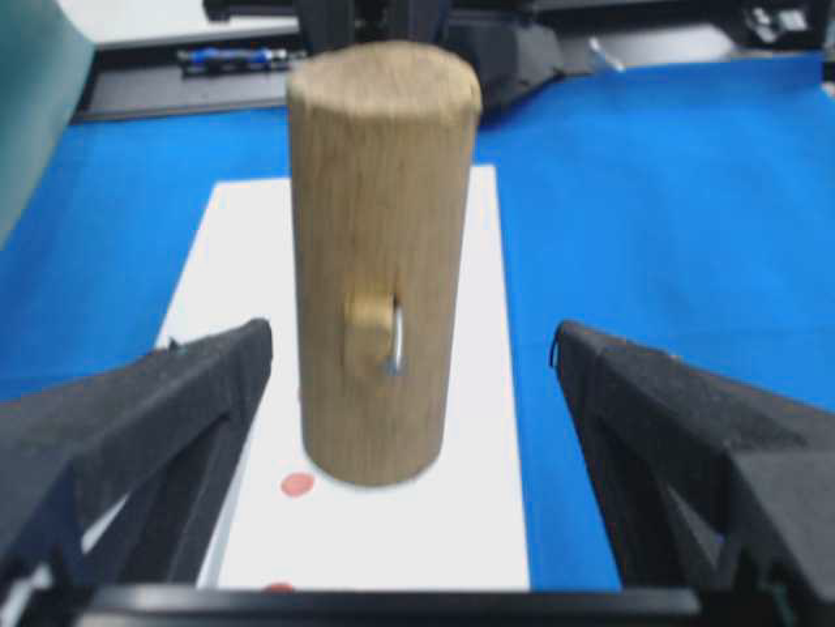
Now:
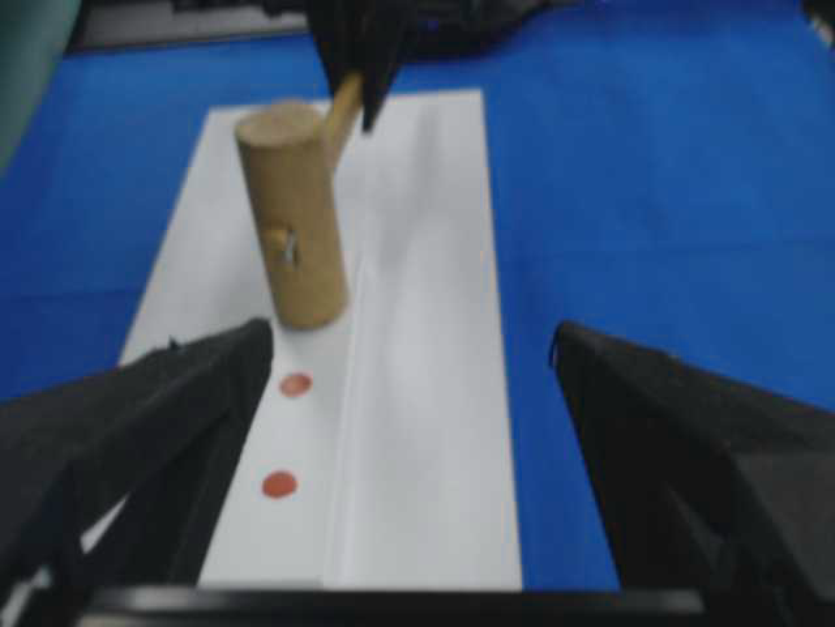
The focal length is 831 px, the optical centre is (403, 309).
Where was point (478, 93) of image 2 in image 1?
[489, 167]
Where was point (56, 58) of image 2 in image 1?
[63, 124]
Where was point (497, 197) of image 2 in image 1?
[510, 277]
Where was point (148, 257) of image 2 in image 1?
[148, 339]
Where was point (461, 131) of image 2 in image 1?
[472, 206]
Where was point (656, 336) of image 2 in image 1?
hidden
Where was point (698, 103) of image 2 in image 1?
[716, 178]
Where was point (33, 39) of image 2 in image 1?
[39, 109]
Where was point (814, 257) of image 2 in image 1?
out of view
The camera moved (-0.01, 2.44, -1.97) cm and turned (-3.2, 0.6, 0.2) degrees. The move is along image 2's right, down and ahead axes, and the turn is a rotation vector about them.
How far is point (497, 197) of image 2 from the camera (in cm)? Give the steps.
Match in image 1: (510, 277)
Lens distortion: small
Without the rotation = (510, 277) rotated by (3.2, -0.6, -0.2) degrees = (501, 230)
Shift in y = 230 - 197 = 33 px
Pixels from centre = 230 - 309 = -79 px
Depth = (focal length * move down - pixels from centre * move ahead) / shift = (831 * 2.44 - (-79) * (-1.97)) / 33 = (2027.64 - 155.63) / 33 = 1872.01 / 33 = 56.7 cm
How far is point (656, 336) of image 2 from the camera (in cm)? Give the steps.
Match in image 1: hidden, so can't triangulate
Depth ~ 46.4 cm
